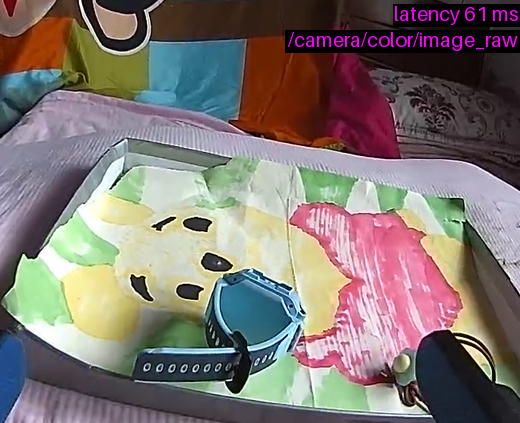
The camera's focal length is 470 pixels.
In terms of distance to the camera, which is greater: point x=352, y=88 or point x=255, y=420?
point x=352, y=88
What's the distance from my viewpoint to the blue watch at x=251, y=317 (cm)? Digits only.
25.9
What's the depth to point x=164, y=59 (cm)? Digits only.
130.5
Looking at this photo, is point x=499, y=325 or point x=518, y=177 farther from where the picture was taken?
point x=518, y=177
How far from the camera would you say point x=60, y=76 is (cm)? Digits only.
108.3
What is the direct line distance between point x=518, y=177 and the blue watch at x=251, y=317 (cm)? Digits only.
124.0
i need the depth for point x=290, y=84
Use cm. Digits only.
133.3
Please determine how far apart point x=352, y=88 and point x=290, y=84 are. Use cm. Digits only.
19.4
